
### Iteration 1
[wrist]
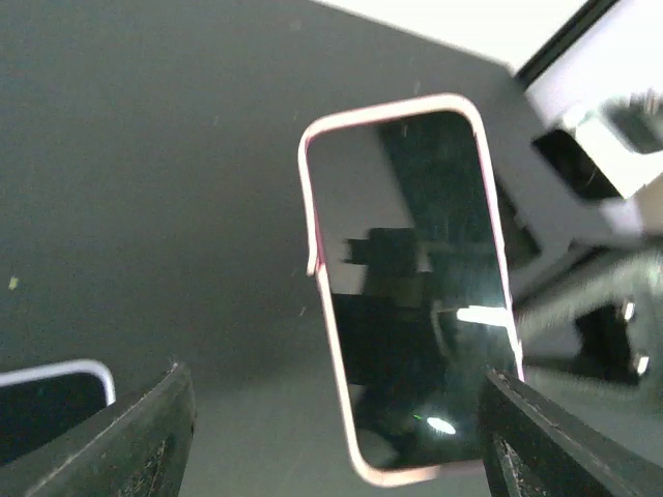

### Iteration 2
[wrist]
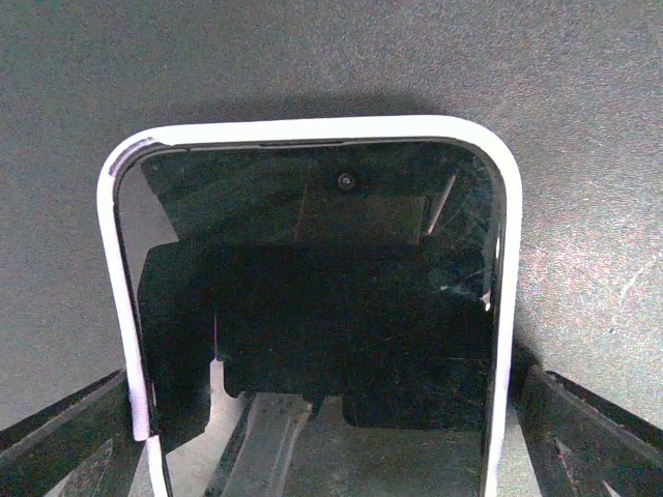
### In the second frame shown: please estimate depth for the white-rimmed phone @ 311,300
0.083 m.


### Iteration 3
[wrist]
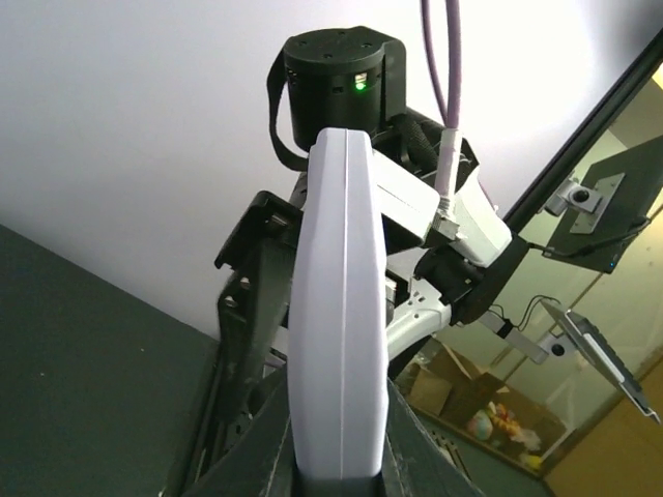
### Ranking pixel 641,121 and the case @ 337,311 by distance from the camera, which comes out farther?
Pixel 641,121.

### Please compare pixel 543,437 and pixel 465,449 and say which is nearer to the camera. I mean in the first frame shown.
Pixel 543,437.


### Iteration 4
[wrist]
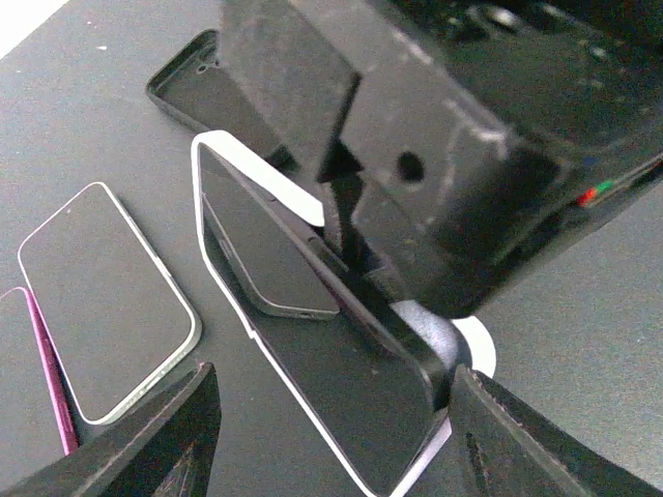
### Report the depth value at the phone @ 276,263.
0.140 m.

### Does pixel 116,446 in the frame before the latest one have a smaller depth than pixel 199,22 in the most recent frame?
No.

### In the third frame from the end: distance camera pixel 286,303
0.084 m.


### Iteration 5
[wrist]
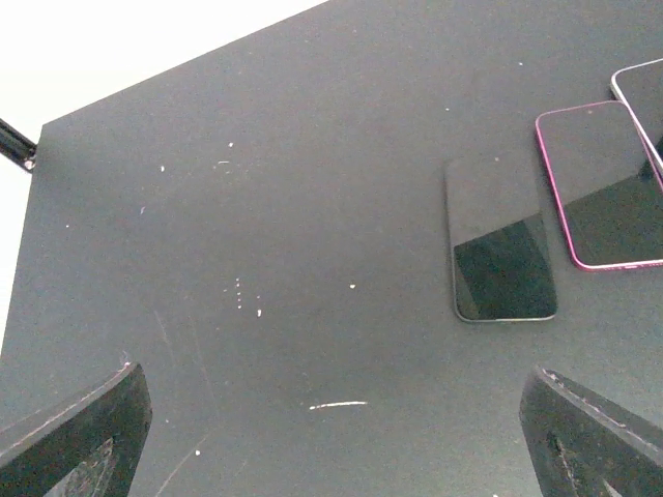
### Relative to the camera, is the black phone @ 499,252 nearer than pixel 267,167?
Yes.

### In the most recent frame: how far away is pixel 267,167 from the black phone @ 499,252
0.238 m.

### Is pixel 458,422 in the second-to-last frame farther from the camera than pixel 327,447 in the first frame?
No.

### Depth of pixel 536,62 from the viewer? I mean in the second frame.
0.075 m.

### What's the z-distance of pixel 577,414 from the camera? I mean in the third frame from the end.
3.226 m.

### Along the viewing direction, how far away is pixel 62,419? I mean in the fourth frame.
0.194 m.

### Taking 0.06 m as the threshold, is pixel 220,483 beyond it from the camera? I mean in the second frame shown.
Yes.

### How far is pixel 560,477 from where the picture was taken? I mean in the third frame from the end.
3.199 m.

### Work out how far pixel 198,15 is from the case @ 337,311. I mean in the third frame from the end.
0.684 m.

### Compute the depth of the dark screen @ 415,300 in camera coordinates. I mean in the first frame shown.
0.164 m.

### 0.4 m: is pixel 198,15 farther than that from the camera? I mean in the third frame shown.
Yes.

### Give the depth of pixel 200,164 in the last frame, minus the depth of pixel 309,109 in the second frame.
0.370 m.

